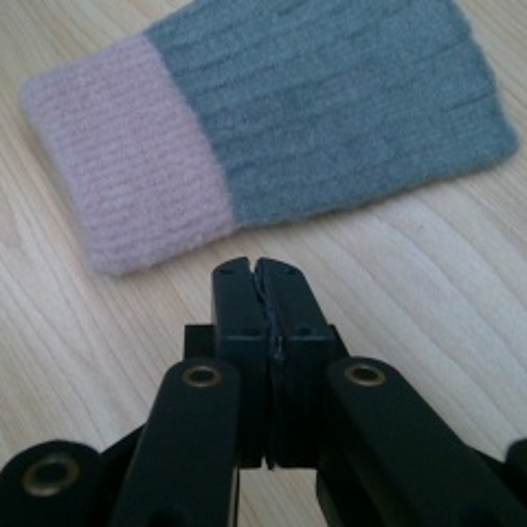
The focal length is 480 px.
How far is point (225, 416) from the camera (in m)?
0.061
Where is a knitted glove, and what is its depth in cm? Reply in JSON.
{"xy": [275, 110], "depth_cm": 17.4}
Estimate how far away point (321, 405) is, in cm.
7.3
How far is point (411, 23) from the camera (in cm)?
17.5
